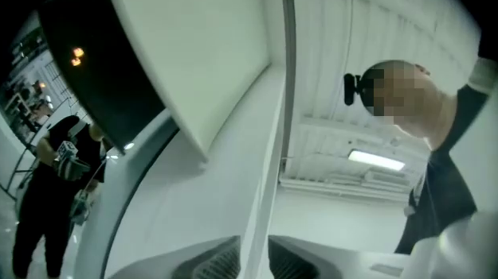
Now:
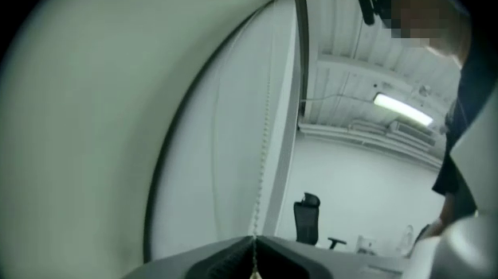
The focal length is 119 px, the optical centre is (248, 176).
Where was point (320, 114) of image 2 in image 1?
[299, 170]
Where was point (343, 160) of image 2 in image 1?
[322, 212]
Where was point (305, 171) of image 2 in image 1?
[285, 223]
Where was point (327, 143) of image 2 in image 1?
[306, 196]
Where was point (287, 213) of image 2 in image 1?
[266, 266]
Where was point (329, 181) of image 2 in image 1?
[309, 233]
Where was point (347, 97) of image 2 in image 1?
[324, 155]
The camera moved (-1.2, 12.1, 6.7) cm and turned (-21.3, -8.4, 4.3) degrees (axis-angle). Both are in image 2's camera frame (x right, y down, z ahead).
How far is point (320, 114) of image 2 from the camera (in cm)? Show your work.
Match in image 1: (299, 170)
Lens distortion: too large to triangulate
Depth by eye: about 193.8 cm
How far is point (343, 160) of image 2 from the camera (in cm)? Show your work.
Match in image 1: (322, 212)
Lens distortion: too large to triangulate
Depth by eye: about 201.6 cm
